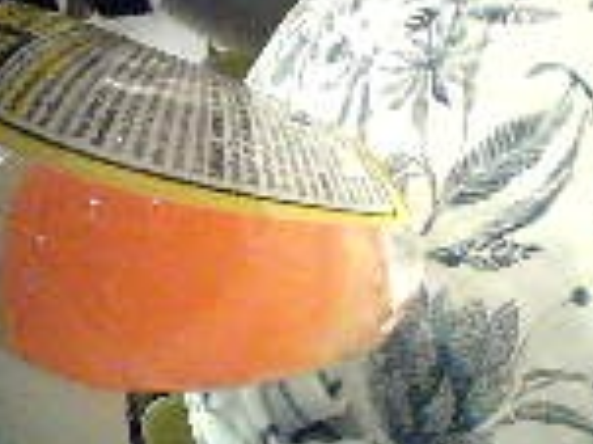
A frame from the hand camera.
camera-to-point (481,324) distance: 9.7 cm
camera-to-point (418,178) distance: 14.1 cm
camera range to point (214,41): 148.4 cm
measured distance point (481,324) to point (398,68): 16.7 cm
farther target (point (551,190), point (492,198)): Point (492,198)
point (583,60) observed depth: 6.9 cm
